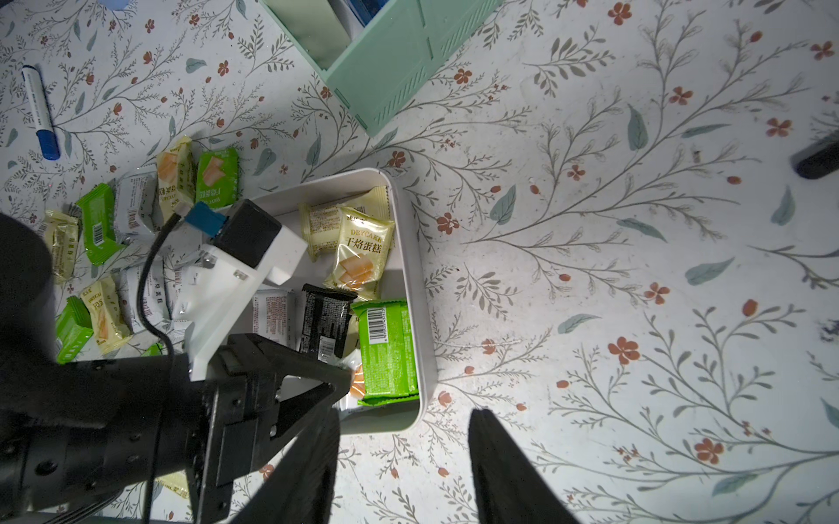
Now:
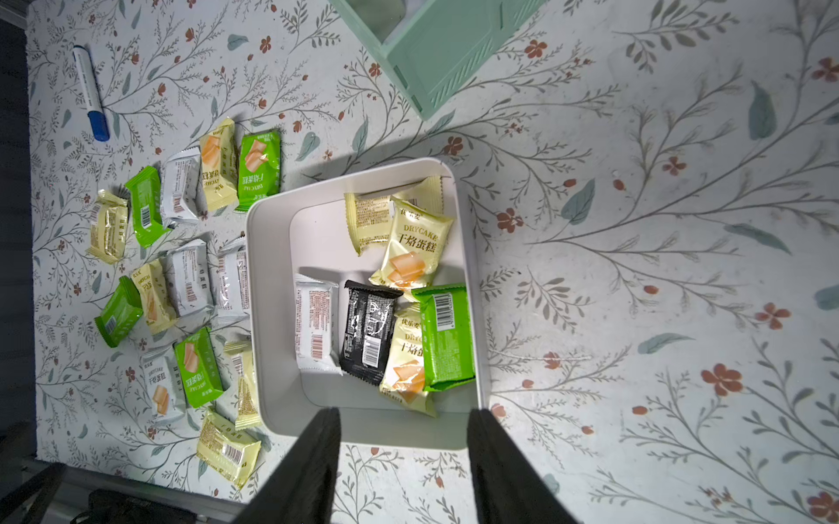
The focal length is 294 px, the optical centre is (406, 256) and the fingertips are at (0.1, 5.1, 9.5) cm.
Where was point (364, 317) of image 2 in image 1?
[319, 318]
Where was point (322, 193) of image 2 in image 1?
[277, 203]
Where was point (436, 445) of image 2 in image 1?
[390, 437]
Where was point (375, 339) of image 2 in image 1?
[329, 340]
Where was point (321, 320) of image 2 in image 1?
[278, 325]
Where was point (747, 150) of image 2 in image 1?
[628, 159]
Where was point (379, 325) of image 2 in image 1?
[333, 326]
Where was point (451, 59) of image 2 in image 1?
[388, 84]
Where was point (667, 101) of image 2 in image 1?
[567, 120]
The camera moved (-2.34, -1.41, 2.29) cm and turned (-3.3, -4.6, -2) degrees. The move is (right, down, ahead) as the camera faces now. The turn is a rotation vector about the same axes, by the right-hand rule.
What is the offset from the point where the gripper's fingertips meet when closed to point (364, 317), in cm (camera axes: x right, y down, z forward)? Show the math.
In image 1: (319, 318)
Lens distortion: small
Corrected for the turn = (319, 318) rotated by (3.3, 4.6, 2) degrees = (343, 297)
Disparity in x = 343 − 364 = -21 px
Pixels from centre = 343 − 406 = -63 px
Depth = (focal length × move right − pixels from centre × move ahead) ÷ disparity = (294 × (-2.34) − (-63) × 2.29) ÷ (-21) = (-687.96 − (-144.27)) ÷ (-21) = -543.69 ÷ (-21) = 25.9 cm
Right of the camera ≈ -3.7 cm
Down from the camera ≈ 5.0 cm
From the fingertips = (right, down, depth) − fingertips = (-3.7, 5.0, 25.9) − (0.1, 5.1, 9.5) = (-3.8, -0.1, 16.4) cm
Between the fingers? no
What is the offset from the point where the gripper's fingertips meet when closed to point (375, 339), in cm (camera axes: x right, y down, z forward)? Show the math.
In image 1: (329, 340)
Lens distortion: small
Corrected for the turn = (329, 340) rotated by (3.3, 4.6, 2) degrees = (352, 318)
Disparity in x = 352 − 375 = -23 px
Pixels from centre = 352 − 406 = -54 px
Depth = (focal length × move right − pixels from centre × move ahead) ÷ disparity = (294 × (-2.34) − (-54) × 2.29) ÷ (-23) = (-687.96 − (-123.66)) ÷ (-23) = -564.3 ÷ (-23) = 24.5 cm
Right of the camera ≈ -2.6 cm
Down from the camera ≈ 6.5 cm
From the fingertips = (right, down, depth) − fingertips = (-2.6, 6.5, 24.5) − (0.1, 5.1, 9.5) = (-2.7, 1.4, 15.0) cm
Between the fingers? no
